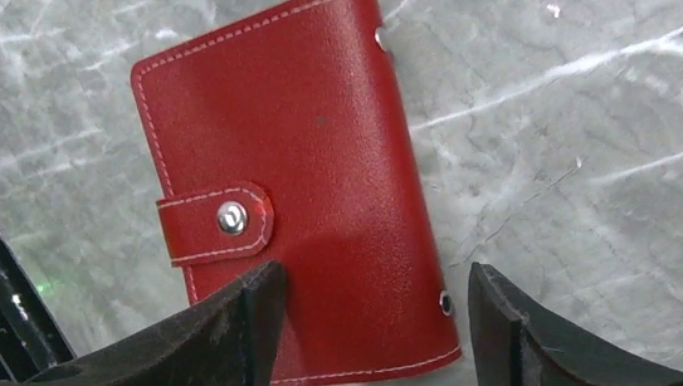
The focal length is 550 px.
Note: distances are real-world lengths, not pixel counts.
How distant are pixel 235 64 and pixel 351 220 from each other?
0.178 ft

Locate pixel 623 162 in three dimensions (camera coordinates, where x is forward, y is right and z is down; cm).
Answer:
(13.4, 7.3, -0.8)

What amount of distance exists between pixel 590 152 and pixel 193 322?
0.342 ft

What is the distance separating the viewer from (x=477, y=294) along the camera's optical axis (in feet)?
0.390

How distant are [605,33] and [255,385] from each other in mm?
119

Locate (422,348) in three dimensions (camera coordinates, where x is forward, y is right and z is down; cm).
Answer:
(14.5, 2.2, 4.2)

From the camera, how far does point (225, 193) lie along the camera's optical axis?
160 mm

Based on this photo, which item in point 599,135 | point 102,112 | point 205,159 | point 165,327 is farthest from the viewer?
point 102,112

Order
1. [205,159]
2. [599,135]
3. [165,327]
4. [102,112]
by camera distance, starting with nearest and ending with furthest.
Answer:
[165,327], [599,135], [205,159], [102,112]

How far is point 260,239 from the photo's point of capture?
0.157 m

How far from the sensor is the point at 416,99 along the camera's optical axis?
0.154 meters

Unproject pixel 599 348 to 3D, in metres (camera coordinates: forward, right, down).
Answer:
(0.078, 0.039, 0.024)

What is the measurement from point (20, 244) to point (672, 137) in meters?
0.227

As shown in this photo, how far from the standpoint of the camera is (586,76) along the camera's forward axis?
5.35 inches

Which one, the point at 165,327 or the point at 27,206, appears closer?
the point at 165,327

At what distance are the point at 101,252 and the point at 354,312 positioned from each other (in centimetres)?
10.5

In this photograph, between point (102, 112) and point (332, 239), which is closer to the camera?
point (332, 239)

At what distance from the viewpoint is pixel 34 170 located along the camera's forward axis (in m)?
0.214

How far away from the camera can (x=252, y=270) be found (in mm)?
139

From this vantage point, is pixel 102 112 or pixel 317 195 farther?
pixel 102 112

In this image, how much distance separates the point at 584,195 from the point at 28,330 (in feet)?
0.675

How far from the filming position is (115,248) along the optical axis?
0.202 m

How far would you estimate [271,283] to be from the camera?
136mm
